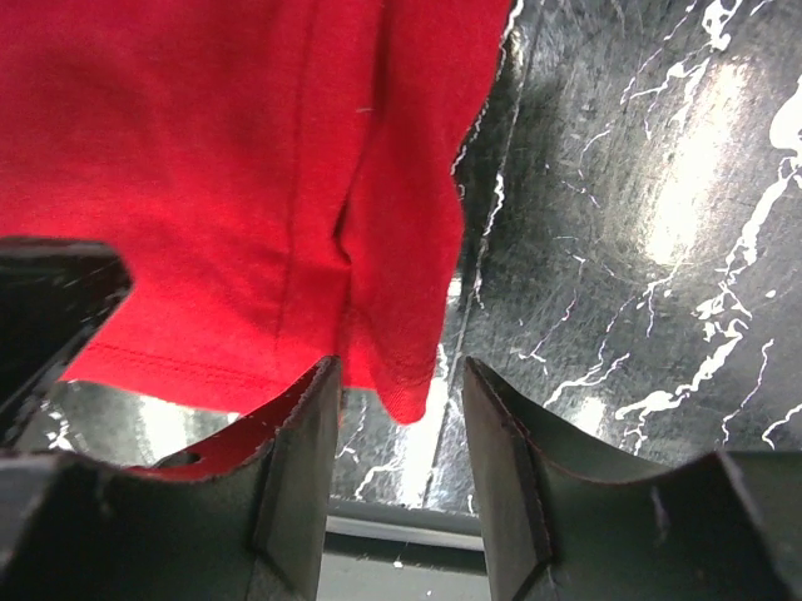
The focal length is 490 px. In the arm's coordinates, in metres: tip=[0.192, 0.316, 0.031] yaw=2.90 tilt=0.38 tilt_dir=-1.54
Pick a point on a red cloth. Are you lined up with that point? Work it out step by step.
Red cloth: at (257, 149)
Going straight down, the gripper lands at: (401, 364)
Gap right in the image ≈ -0.037 m
Gap up in the image ≈ 0.064 m
Image right, in the arm's axes = (cos(yaw), sin(yaw)) = (cos(2.90), sin(2.90)) = (-0.971, 0.239)
Image up, in the arm's axes = (-sin(yaw), cos(yaw)) = (-0.239, -0.971)
Move = gap right × image right + gap up × image up = -0.037 × (-0.971, 0.239) + 0.064 × (-0.239, -0.971) = (0.021, -0.071) m
New position = tip + move = (0.192, 0.316) + (0.021, -0.071) = (0.213, 0.245) m
Length of the move = √(0.021² + (-0.071)²) = 0.074 m
Lined up (within 0.02 m)? 0.074 ≥ 0.02, so no
